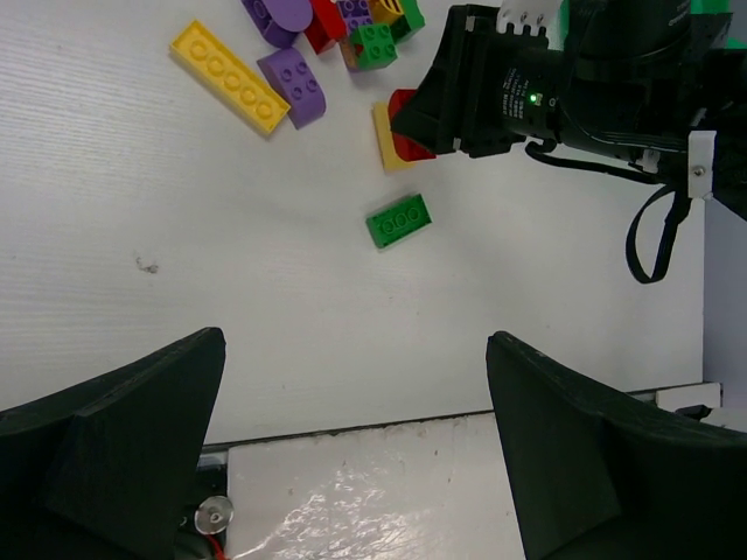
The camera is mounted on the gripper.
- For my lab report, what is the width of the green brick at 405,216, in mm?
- 31 mm
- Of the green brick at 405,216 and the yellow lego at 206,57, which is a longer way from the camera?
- the green brick
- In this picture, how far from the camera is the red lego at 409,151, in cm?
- 41.1 cm
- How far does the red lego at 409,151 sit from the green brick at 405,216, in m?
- 0.060 m
